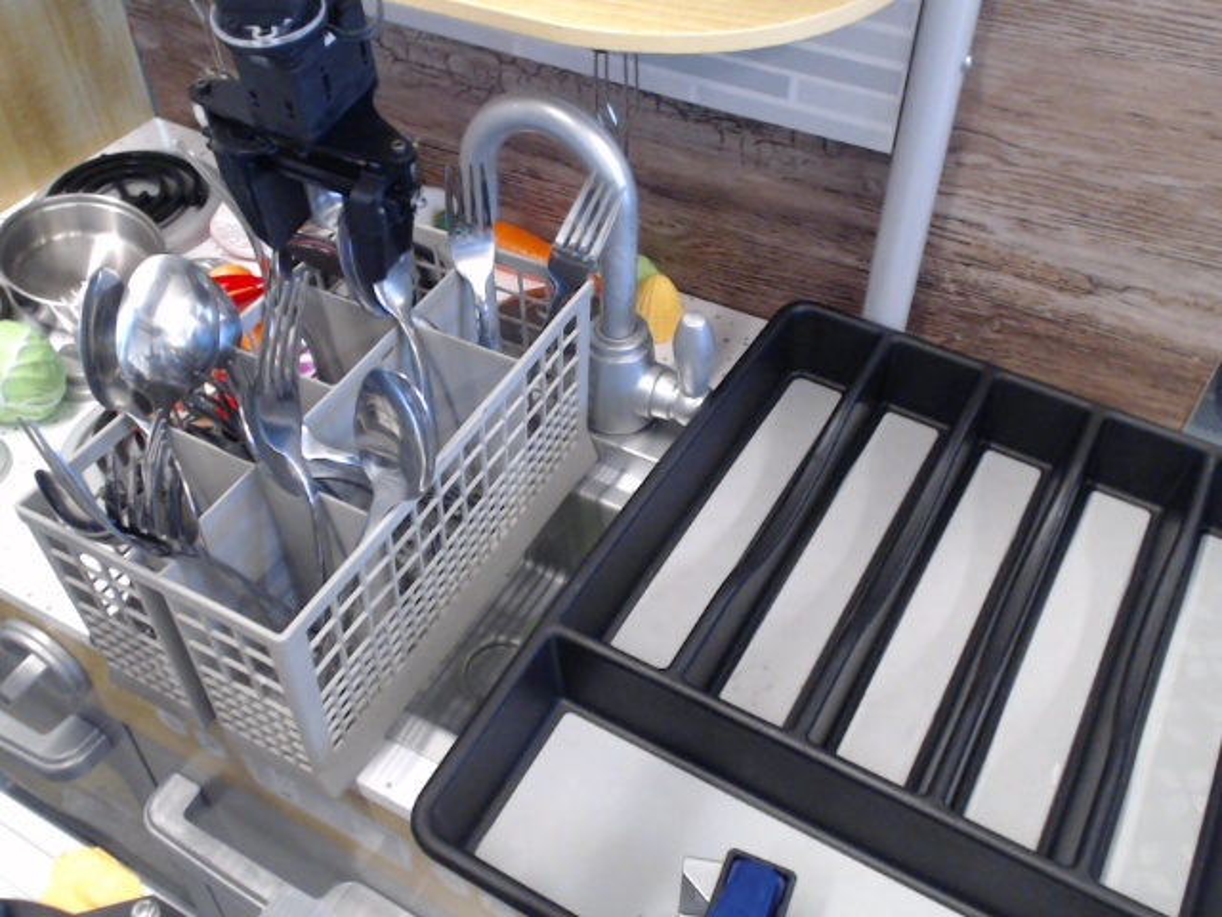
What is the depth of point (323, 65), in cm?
42.7
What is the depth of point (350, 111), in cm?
45.1
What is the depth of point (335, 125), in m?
0.446
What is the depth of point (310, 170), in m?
0.461
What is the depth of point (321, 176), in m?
0.460
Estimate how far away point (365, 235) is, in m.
0.460
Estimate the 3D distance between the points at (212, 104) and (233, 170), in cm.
2.7
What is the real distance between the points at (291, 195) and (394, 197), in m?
0.076
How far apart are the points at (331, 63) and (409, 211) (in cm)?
6.0
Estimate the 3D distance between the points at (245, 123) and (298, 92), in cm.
4.0
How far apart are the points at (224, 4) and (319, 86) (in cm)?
4.4
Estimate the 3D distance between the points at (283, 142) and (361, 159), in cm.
3.2
